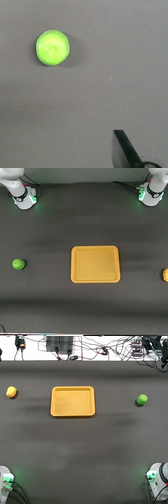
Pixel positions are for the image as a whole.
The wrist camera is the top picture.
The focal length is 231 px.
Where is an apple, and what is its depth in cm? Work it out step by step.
Pixel: (53, 47)
Edges: (52, 29), (52, 65)
Size in pixels = 65 - 29 = 36 px
True size ≈ 7.4 cm
Distance = focal length × true size / size in pixels = 231 × 7.4 / 36 = 47.5 cm
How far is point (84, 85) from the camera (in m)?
0.550
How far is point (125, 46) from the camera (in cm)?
53.4
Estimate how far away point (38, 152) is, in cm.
58.0
